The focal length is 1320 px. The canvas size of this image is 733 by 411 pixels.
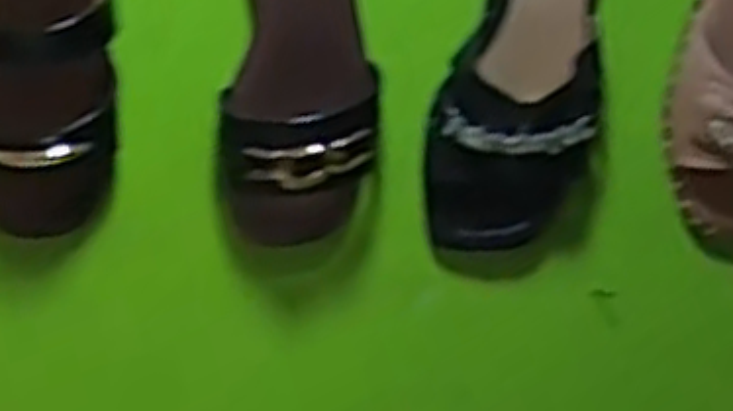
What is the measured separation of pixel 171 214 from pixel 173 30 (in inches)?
4.38

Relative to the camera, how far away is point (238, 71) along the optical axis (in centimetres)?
73.7

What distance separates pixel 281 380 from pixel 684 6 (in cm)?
32.9

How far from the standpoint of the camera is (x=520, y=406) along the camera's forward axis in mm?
866

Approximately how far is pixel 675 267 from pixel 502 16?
21.0cm

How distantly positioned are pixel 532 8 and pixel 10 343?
0.38 meters

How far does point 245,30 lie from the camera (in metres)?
0.73

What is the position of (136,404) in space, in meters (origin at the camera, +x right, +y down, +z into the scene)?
(-0.148, 0.129, 0.840)

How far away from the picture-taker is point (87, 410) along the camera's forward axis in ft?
2.74

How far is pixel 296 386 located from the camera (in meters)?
0.83

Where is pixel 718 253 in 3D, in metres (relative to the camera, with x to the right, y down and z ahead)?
(0.217, 0.030, 0.845)

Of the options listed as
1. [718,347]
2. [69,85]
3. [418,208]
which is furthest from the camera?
[718,347]

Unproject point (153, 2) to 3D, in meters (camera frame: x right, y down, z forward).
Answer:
(-0.118, -0.113, 0.722)

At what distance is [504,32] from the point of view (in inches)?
29.28

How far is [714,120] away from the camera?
2.485ft

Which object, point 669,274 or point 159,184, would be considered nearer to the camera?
point 159,184

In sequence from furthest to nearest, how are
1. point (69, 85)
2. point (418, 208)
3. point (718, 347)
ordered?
point (718, 347) > point (418, 208) > point (69, 85)

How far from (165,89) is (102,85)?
0.04 meters

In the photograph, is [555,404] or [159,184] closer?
[159,184]

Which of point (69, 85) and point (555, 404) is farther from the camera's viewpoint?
point (555, 404)

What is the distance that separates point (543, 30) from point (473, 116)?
0.200 ft

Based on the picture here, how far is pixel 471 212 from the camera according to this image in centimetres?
79.3

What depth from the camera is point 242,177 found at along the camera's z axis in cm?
74.7
